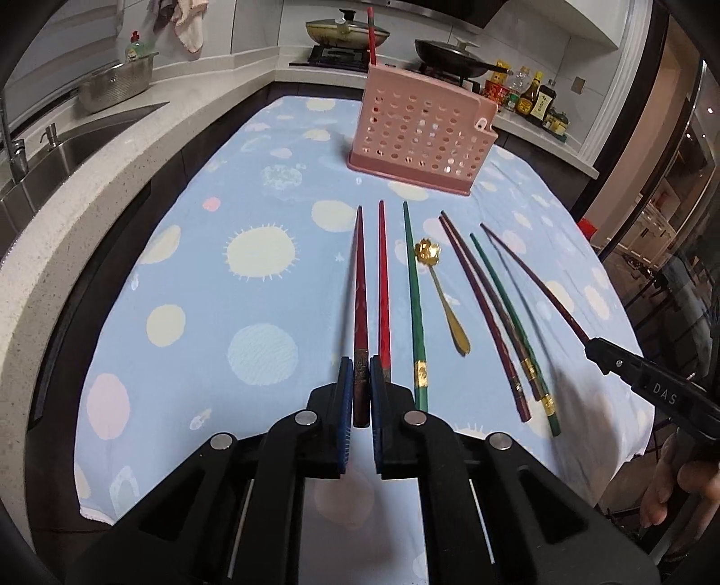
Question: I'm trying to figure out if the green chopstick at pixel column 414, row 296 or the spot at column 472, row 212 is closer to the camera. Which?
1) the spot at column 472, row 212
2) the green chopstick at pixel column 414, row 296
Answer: 2

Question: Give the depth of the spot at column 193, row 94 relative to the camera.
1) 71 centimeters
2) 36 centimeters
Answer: 2

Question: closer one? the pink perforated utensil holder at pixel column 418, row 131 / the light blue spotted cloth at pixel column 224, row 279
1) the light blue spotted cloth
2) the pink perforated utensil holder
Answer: 1

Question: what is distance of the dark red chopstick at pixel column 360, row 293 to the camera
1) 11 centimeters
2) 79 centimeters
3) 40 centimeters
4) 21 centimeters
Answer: 4

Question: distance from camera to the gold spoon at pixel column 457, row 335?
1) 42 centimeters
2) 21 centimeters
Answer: 2

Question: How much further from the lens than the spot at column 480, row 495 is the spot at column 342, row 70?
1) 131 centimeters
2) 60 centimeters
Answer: 2

